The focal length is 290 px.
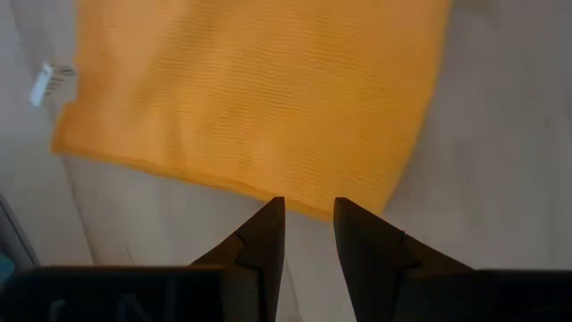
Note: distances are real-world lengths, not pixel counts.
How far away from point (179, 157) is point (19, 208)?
0.455 ft

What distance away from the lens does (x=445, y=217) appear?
0.151 metres

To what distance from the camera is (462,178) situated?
0.480ft

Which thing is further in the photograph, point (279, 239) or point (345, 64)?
point (345, 64)

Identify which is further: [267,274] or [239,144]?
[239,144]

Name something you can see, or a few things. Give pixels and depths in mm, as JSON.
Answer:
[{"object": "small white label", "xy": [44, 84], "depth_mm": 184}]

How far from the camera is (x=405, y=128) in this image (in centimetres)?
14.7

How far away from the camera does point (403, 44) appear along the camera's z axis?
13.8cm

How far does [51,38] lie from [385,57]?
0.200 metres

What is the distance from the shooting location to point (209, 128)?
0.541 feet

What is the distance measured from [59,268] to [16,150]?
0.757 ft

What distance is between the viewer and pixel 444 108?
0.467 feet

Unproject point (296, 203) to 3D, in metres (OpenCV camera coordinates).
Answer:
(0.004, 0.022, 0.164)

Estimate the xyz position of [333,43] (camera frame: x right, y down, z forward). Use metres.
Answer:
(0.023, -0.060, 0.144)

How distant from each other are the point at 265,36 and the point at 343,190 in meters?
0.091

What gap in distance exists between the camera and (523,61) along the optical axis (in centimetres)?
13.2

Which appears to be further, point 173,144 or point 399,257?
point 173,144

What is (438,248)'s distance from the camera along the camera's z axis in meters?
0.155
